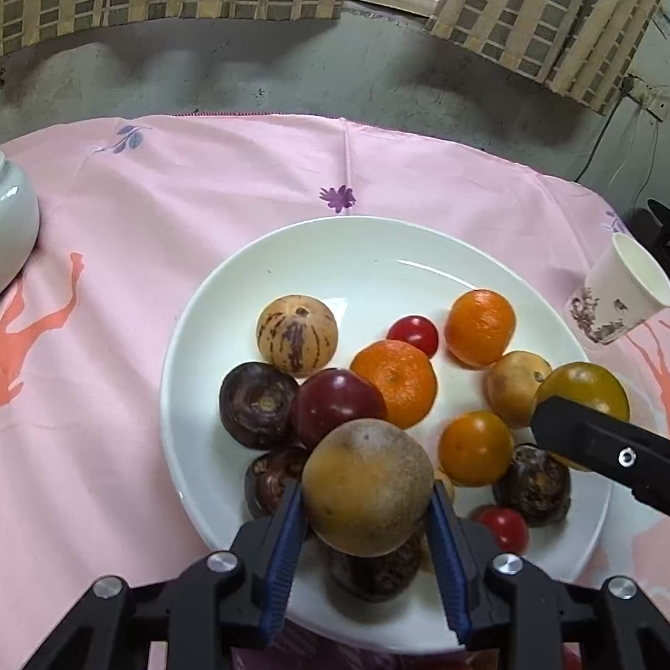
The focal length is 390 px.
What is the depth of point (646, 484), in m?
0.088
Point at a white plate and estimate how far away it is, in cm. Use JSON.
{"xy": [379, 271], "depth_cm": 25.4}
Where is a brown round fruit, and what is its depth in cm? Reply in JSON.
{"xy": [298, 331], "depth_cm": 18.2}
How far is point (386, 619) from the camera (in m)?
0.146
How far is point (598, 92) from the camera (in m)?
0.543
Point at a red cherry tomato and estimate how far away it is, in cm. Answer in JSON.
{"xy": [418, 331], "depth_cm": 21.4}
